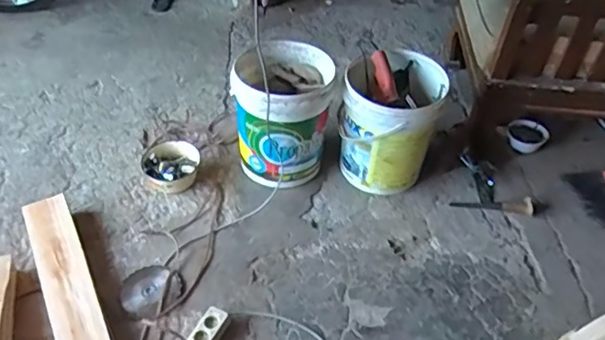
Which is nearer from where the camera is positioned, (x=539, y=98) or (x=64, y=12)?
(x=539, y=98)

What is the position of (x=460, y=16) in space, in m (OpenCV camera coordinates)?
(0.619, -0.603, 2.212)

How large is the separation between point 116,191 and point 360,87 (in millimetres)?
848

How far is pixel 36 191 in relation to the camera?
1.762 meters

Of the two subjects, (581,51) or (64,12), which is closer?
(581,51)

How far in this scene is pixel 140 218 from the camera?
1705 millimetres

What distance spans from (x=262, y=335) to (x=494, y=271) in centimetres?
70.0

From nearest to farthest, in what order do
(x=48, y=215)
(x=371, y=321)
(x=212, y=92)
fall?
(x=371, y=321) < (x=48, y=215) < (x=212, y=92)

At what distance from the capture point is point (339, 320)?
147.7 cm

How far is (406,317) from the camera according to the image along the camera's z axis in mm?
1494

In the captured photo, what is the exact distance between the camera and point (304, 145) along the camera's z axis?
1.710 meters

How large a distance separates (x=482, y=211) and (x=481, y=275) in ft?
0.808

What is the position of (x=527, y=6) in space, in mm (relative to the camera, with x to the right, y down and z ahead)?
(640, -468, 1609)

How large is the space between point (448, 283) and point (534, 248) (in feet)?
1.033

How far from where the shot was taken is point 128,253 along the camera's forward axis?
158.7 cm

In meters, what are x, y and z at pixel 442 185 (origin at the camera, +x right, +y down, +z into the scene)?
(0.456, 0.050, 1.835)

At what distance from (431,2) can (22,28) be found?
74.77 inches

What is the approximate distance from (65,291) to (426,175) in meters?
1.179

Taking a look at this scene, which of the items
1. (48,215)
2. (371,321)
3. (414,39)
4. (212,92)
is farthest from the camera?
(414,39)

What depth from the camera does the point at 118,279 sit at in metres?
1.520

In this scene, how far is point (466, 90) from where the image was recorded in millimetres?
2280

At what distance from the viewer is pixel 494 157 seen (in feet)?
6.526

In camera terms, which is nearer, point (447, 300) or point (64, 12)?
point (447, 300)
